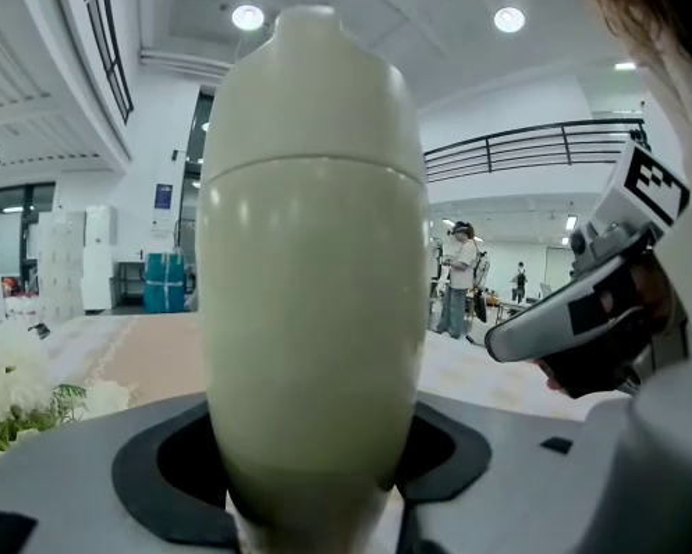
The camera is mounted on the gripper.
Given the cream bottle located at <309, 347> and the spot at <474, 155>, the farther one from the lens is the spot at <474, 155>.
Between the spot at <142, 171> and the spot at <442, 124>, the nearer to the camera turns out to be the spot at <142, 171>.
The range from the camera to the spot at <159, 237> is 276 centimeters.
